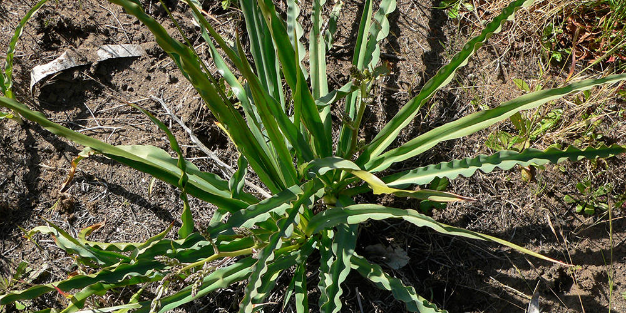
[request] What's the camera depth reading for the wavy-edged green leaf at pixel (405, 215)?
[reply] About 0.639 m from the camera.
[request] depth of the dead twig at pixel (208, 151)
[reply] 0.832 m.
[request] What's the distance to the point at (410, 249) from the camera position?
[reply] The point at (410, 249) sits about 0.807 m away.
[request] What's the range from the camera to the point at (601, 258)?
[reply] The point at (601, 258) sits about 0.809 m away.
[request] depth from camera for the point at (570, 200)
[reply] The depth is 0.826 m.
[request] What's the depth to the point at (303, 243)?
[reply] The camera is 0.750 m from the point at (303, 243).
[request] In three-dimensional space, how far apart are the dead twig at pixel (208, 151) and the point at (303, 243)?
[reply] It's about 0.178 m.
